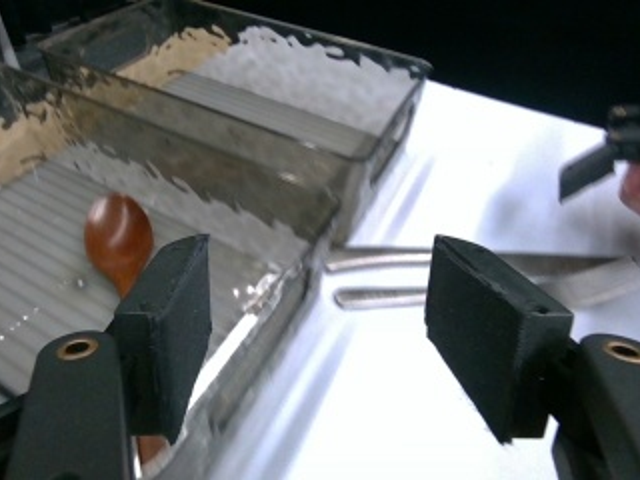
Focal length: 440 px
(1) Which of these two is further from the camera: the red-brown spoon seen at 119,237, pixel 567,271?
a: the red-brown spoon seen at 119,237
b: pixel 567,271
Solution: b
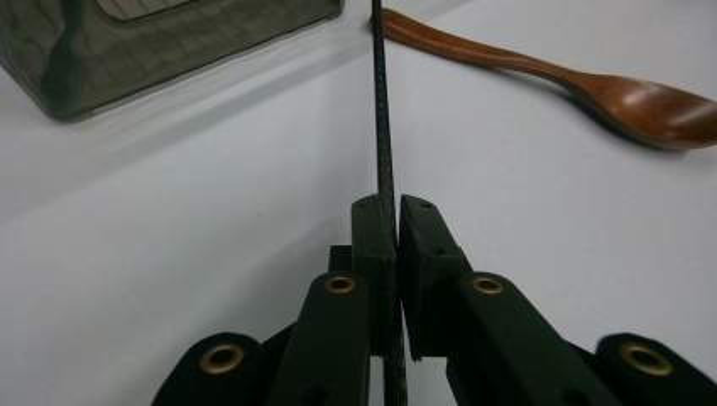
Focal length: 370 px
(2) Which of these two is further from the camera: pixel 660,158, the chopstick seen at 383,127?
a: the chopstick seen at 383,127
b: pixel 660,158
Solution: b
